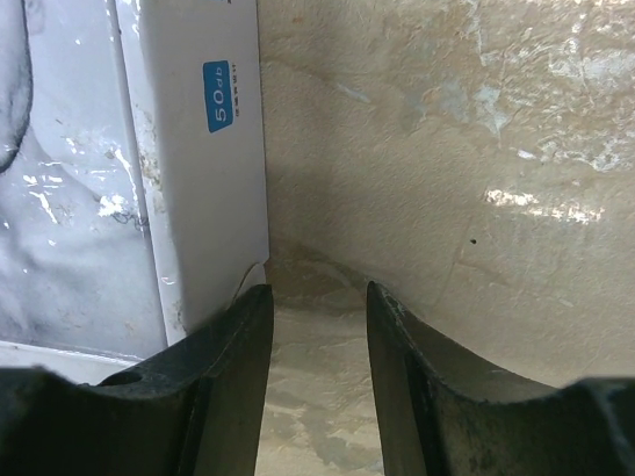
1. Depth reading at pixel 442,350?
Its depth is about 4 inches.
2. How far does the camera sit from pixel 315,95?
5 inches from the camera.
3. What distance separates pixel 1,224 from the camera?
4 inches.
